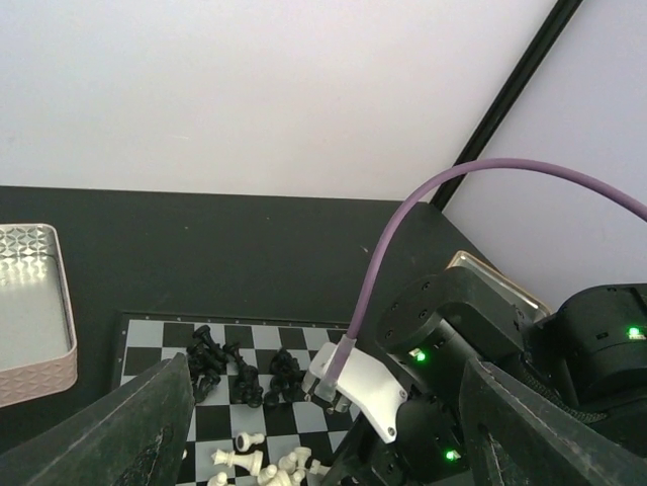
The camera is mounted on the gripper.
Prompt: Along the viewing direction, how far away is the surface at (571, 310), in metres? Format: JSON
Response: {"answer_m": 0.235}

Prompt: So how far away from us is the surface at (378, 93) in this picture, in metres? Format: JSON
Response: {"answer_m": 0.699}

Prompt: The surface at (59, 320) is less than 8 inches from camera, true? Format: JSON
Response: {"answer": false}

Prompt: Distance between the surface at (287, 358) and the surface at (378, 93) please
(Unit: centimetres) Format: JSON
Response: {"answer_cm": 49.6}

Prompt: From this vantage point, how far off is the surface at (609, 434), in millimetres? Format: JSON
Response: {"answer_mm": 188}

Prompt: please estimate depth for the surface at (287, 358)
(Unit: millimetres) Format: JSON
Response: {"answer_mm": 421}

